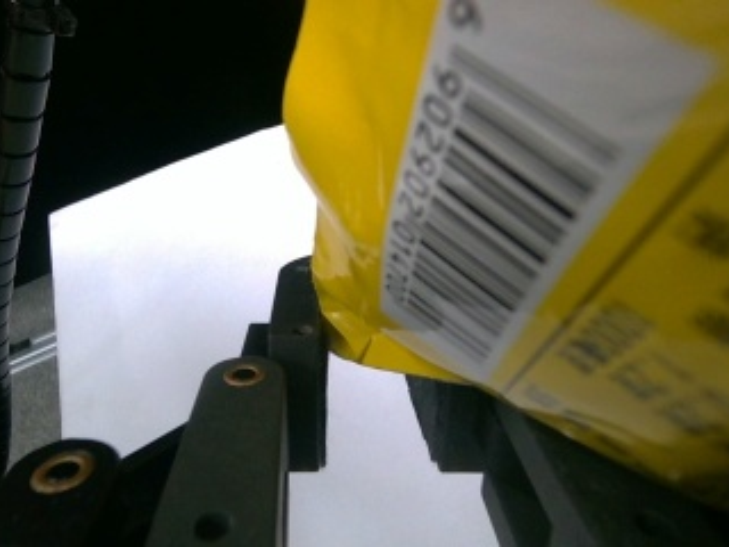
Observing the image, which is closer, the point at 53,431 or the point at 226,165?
the point at 226,165

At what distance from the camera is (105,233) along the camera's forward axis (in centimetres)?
33.9

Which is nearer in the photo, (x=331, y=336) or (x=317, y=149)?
(x=317, y=149)

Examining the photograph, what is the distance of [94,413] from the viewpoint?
0.789ft

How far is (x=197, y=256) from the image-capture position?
310 millimetres

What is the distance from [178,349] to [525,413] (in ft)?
0.752

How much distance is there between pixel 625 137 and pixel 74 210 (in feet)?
1.325

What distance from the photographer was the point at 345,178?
63 millimetres

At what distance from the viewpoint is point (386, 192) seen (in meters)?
0.059

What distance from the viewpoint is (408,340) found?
0.074m

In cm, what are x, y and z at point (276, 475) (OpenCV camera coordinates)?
(-1.0, 2.3, 5.5)

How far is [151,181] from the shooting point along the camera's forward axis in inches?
14.73

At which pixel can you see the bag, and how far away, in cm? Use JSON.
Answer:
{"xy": [550, 172], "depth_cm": 4.5}

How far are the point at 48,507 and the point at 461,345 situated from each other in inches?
2.01

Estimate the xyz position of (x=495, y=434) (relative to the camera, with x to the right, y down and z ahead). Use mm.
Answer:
(19, 24, 75)

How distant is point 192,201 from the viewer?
349mm

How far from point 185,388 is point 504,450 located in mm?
206

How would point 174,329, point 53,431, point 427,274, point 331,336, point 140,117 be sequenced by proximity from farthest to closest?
point 53,431
point 140,117
point 174,329
point 331,336
point 427,274
